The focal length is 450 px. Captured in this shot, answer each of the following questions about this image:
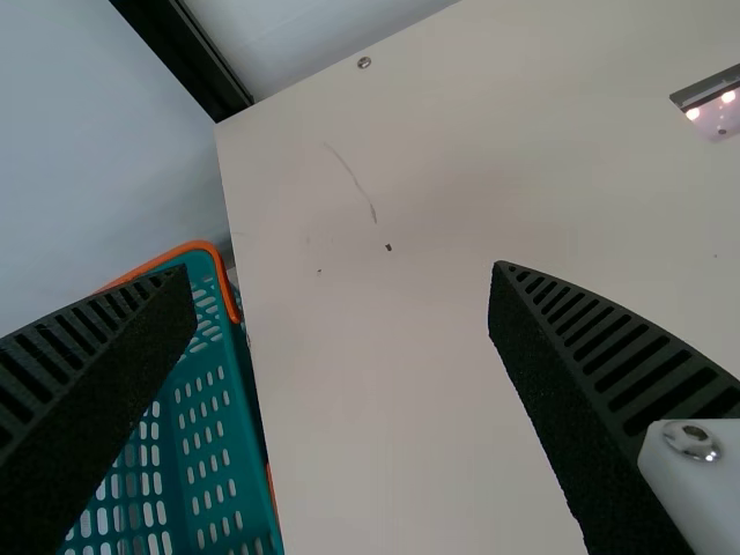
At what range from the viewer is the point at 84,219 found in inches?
22.79

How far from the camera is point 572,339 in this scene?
0.088m

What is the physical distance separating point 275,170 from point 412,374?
0.748 ft

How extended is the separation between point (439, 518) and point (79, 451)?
0.771ft

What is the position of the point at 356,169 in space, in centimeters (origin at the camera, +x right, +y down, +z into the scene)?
(-1.1, -8.6, 38.7)

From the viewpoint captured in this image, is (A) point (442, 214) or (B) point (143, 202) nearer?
(A) point (442, 214)

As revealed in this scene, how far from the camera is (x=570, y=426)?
0.082 meters

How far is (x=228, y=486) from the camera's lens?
54.2 centimetres

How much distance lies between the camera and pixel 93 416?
0.084 metres

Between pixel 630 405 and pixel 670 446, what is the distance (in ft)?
0.037

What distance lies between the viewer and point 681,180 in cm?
29.8

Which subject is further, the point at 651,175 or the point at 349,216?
the point at 349,216

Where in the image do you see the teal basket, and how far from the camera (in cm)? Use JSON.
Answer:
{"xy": [211, 446], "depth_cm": 57.0}

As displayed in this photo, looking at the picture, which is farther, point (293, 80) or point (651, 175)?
point (293, 80)

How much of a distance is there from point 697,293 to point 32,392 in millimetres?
320

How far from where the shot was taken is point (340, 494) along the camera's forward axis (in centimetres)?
28.6

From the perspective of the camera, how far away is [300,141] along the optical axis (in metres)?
0.421

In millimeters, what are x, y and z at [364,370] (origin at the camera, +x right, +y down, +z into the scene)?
(-4, 69, 313)
